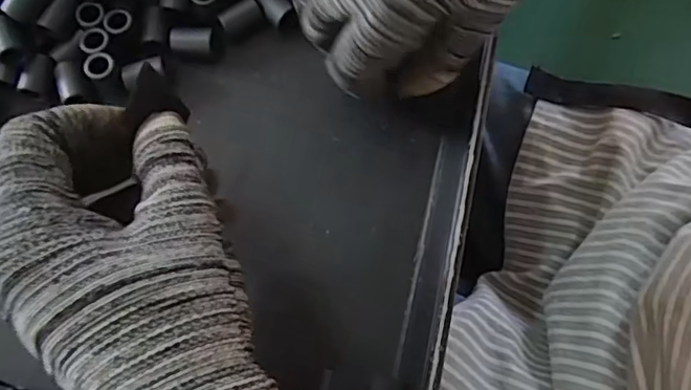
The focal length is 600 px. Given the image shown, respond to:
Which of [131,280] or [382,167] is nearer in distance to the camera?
[131,280]

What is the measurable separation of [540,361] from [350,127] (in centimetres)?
20.6

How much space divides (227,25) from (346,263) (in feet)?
0.418

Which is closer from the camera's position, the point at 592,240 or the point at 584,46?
the point at 592,240

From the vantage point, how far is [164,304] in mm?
165

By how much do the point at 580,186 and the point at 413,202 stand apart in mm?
203

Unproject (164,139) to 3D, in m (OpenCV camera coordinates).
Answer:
(-0.058, -0.018, 0.194)

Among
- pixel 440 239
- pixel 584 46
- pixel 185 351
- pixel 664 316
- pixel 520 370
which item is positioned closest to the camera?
pixel 185 351

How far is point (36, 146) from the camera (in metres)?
0.184

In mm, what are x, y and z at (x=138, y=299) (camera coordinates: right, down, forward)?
(-56, 28, 163)

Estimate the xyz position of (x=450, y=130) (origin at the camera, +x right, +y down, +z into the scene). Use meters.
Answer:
(0.049, -0.030, 0.281)

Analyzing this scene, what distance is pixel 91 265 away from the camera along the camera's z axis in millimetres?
164

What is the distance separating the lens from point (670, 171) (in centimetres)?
39.5

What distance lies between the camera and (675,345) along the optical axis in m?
0.306

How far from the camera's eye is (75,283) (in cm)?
16.2

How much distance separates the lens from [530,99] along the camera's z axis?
458mm

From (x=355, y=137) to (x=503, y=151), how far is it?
0.200 meters

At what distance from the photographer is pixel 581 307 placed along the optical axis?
14.12 inches

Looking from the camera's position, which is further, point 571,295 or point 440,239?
point 571,295

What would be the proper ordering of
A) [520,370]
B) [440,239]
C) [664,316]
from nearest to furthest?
[440,239] < [664,316] < [520,370]

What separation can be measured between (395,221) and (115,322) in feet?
0.451

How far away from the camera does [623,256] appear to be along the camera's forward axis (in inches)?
14.29

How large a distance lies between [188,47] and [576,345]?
0.872ft
